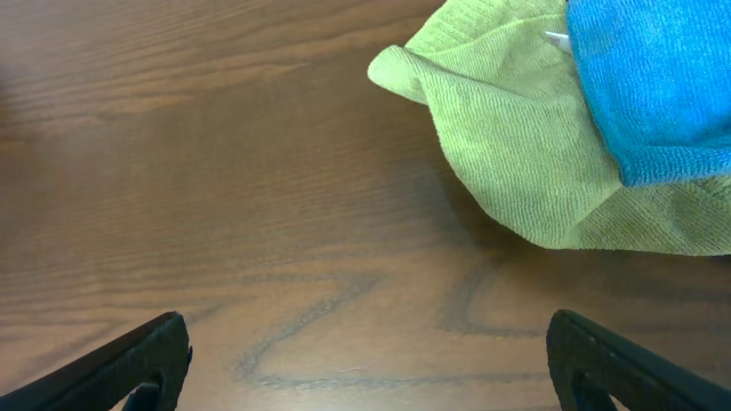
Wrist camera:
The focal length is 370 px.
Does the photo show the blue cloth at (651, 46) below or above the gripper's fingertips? above
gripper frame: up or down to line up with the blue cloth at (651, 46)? up
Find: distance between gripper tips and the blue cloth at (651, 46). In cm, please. ~21.7 centimetres
